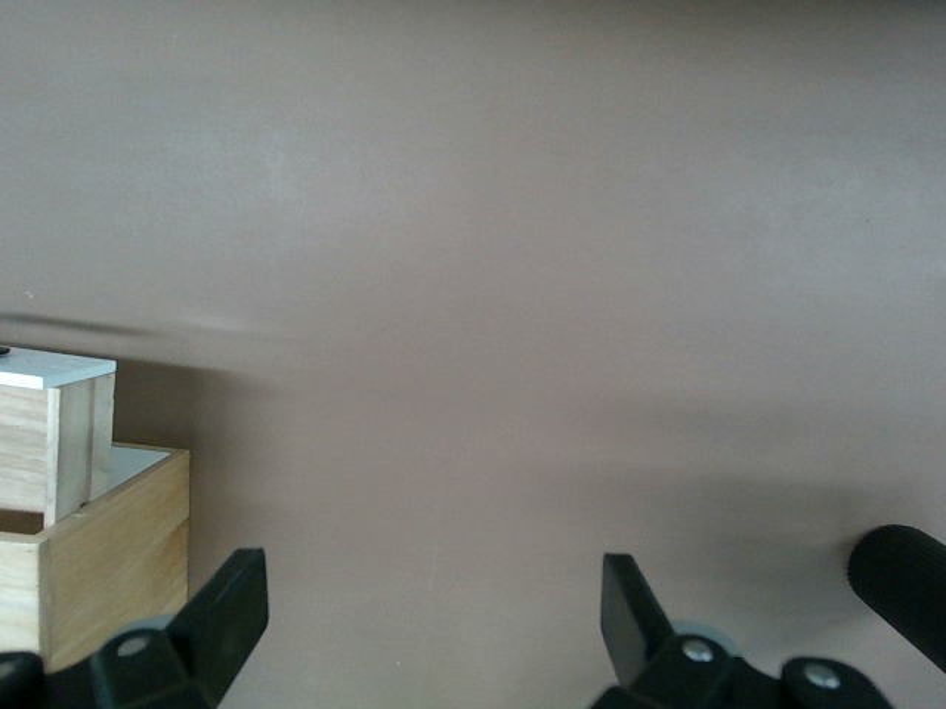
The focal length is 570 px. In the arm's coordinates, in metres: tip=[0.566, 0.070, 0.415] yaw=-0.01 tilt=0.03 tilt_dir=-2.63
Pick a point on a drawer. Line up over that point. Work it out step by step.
Drawer: at (61, 429)
Spot straight below the gripper: (473, 362)
Offset right in the image ≈ -0.302 m
Offset up in the image ≈ -0.022 m
Image right, in the arm's axes = (cos(yaw), sin(yaw)) = (cos(-0.01), sin(-0.01)) = (1.000, -0.010)
Image up, in the arm's axes = (-sin(yaw), cos(yaw)) = (0.010, 1.000)
Move = offset right × image right + offset up × image up = -0.302 × (1.000, -0.010) + (-0.022) × (0.010, 1.000) = (-0.302, -0.019) m
Goal = tip + move = (0.566, 0.070) + (-0.302, -0.019) = (0.264, 0.051) m
Distance to move = √((-0.302)² + (-0.019)²) = 0.303 m
Lined up to begin with (within 0.02 m)? 0.303 ≥ 0.02, so no
